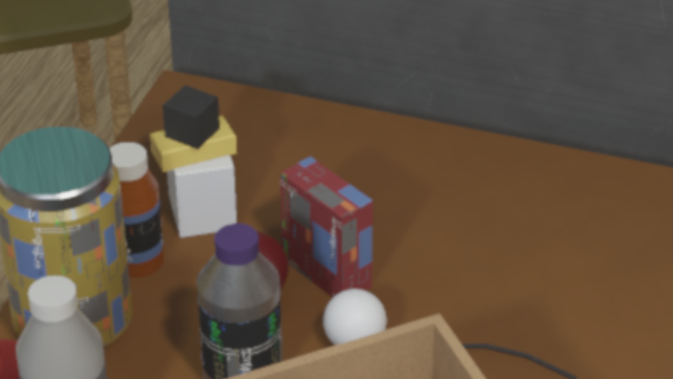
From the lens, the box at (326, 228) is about 1.4 m away.
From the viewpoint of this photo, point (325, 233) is 1.4 m away.
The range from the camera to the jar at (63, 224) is 1.3 m.
